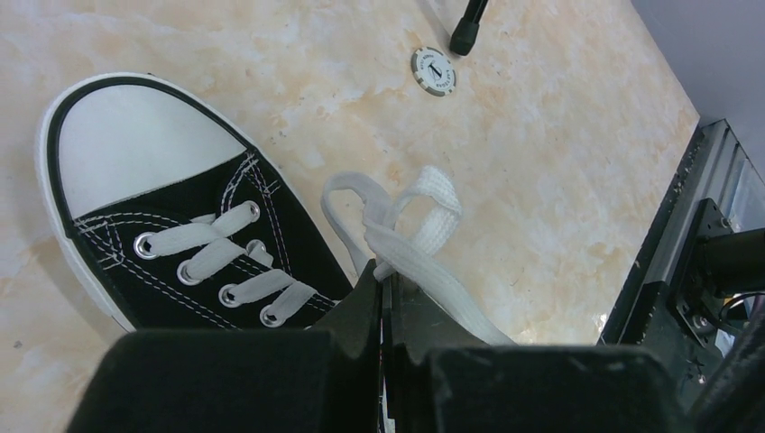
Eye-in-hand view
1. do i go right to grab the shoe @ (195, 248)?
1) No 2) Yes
1) No
